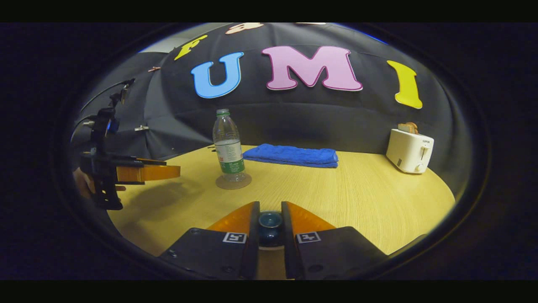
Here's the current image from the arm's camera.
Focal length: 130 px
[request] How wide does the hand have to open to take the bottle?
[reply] 6.4 cm
